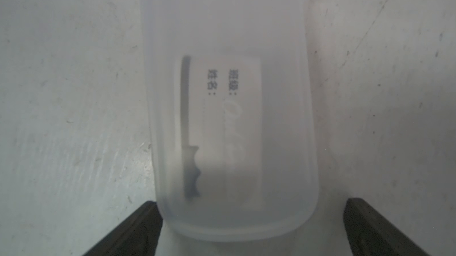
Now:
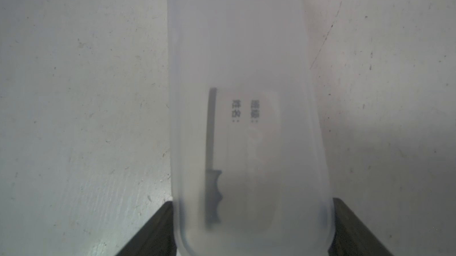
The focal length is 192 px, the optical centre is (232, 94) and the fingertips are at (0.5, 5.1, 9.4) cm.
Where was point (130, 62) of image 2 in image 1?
[100, 11]
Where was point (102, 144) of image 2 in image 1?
[62, 124]
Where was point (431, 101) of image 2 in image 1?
out of view
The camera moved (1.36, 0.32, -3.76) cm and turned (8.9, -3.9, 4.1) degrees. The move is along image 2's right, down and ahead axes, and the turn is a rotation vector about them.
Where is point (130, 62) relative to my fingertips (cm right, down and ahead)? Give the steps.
Same point in image 1: (100, 11)
Lens distortion: small
With the camera's turn undone = (100, 11) rotated by (-8.9, 3.9, -4.1) degrees = (120, 55)
Parallax in x = 120 - 130 = -10 px
Pixels from centre = 120 - 232 = -112 px
Depth = (focal length * move right - pixels from centre * move ahead) / parallax = (192 * 1.36 - (-112) * (-3.76)) / (-10) = (261.12 - 421.12) / (-10) = -160 / (-10) = 16.0 cm
Right of the camera ≈ -8.5 cm
Down from the camera ≈ -2.5 cm
From the fingertips = (right, down, depth) - fingertips = (-8.5, -2.5, 16.0) - (0.5, 5.1, 9.4) = (-9.0, -7.6, 6.6) cm
Is that point where the fingertips would close? no
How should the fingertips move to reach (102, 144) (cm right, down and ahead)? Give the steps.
Same point in image 1: (62, 124)
Lens distortion: small
With the camera's turn undone = (62, 124) rotated by (-8.9, 3.9, -4.1) degrees = (81, 165)
Parallax in x = 81 - 102 = -21 px
Pixels from centre = 81 - 232 = -151 px
Depth = (focal length * move right - pixels from centre * move ahead) / parallax = (192 * 1.36 - (-151) * (-3.76)) / (-21) = (261.12 - 567.76) / (-21) = -306.64 / (-21) = 14.6 cm
Right of the camera ≈ -9.9 cm
Down from the camera ≈ 3.6 cm
From the fingertips = (right, down, depth) - fingertips = (-9.9, 3.6, 14.6) - (0.5, 5.1, 9.4) = (-10.4, -1.5, 5.2) cm
Is that point where the fingertips would close? no
